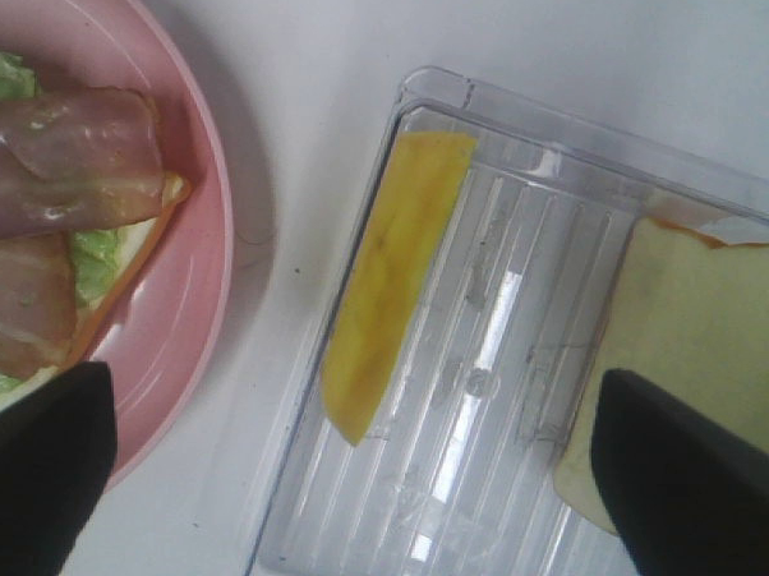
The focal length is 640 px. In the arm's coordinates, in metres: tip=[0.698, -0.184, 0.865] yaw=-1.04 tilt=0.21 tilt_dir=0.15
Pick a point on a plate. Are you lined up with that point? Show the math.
Plate: at (69, 17)
Where the gripper would land: (342, 331)
Offset right in the picture: about -0.088 m
Offset up in the picture: about 0.089 m
Picture right, in the arm's axes = (cos(yaw), sin(yaw)) = (cos(-1.04), sin(-1.04)) = (0.506, -0.862)
Picture up, in the arm's axes = (-sin(yaw), cos(yaw)) = (0.862, 0.506)
Move = offset right * picture right + offset up * picture up = -0.088 * (0.506, -0.862) + 0.089 * (0.862, 0.506) = (0.032, 0.121) m
Goal = tip + move = (0.698, -0.184) + (0.032, 0.121) = (0.730, -0.063) m
Length of the move = sqrt(0.032^2 + 0.121^2) = 0.125 m
Lined up (within 0.02 m)? 0.125 >= 0.02, so no
